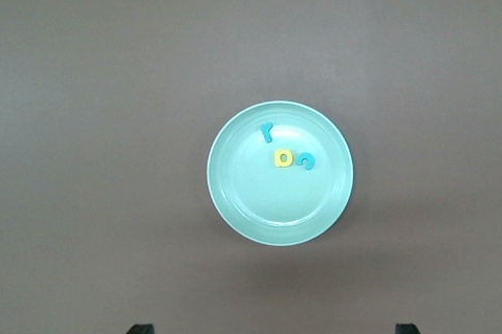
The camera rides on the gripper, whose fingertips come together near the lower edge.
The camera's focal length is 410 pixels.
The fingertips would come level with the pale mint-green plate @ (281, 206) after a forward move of 16.1 inches.
